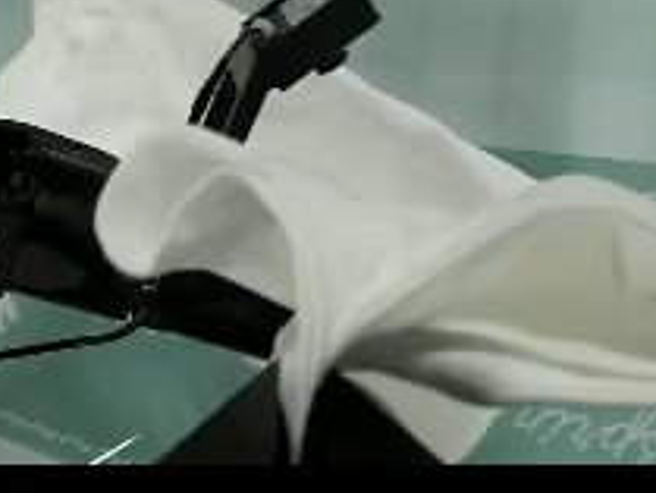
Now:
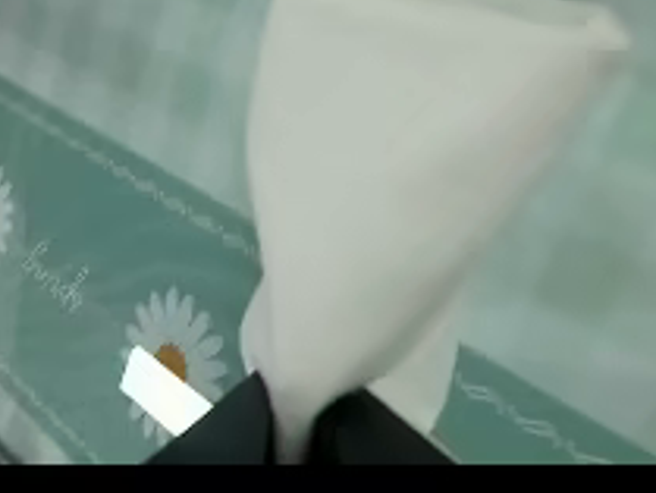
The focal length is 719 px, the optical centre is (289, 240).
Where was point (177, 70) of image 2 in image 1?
out of view
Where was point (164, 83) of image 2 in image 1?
out of view
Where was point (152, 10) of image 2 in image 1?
out of view
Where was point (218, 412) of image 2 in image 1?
on the gripper
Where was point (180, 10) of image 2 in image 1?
out of view
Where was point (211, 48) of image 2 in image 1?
out of view
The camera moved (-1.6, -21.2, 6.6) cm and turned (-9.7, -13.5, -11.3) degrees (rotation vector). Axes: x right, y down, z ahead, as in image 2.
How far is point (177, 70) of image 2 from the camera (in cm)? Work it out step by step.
Same point in image 1: out of view, so can't triangulate
Estimated depth ≈ 54.6 cm
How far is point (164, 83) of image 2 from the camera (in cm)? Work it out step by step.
Same point in image 1: out of view, so can't triangulate
Estimated depth ≈ 55.6 cm
